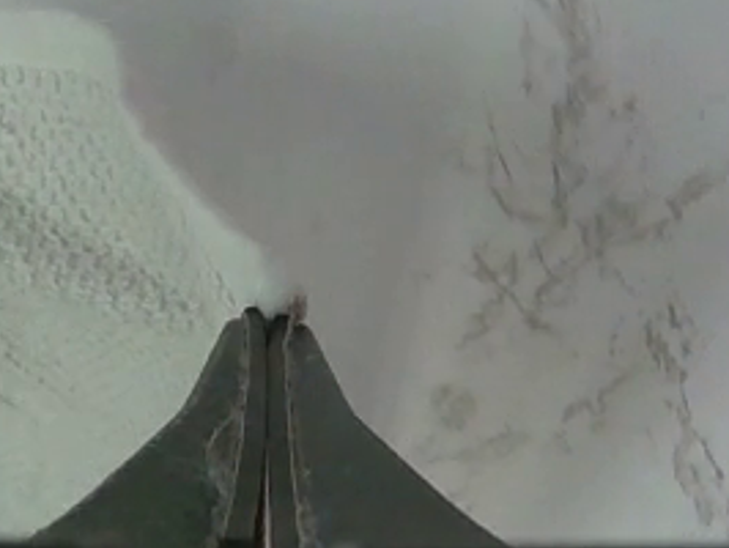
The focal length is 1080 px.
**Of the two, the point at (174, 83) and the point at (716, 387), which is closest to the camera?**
The point at (716, 387).

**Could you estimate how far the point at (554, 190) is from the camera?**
29.9cm.

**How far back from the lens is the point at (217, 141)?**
34.0cm.

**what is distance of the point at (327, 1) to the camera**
32.6cm.

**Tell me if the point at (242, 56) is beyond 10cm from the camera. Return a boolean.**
True

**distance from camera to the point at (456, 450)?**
30.7cm.

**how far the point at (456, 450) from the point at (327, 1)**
14.0cm.

